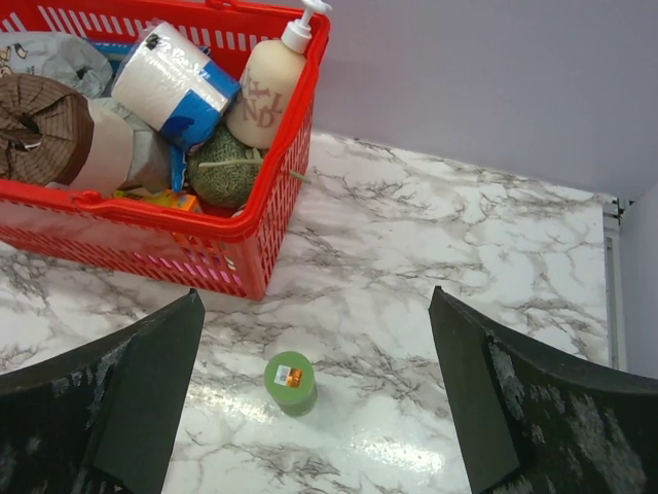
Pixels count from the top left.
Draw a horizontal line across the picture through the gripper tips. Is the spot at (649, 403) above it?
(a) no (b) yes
(a) no
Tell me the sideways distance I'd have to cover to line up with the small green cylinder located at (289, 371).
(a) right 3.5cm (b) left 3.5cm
(b) left 3.5cm
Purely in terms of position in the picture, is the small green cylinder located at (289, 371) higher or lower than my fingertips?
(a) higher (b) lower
(b) lower
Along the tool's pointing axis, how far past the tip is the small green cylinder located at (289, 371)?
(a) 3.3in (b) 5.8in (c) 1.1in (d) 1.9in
(a) 3.3in
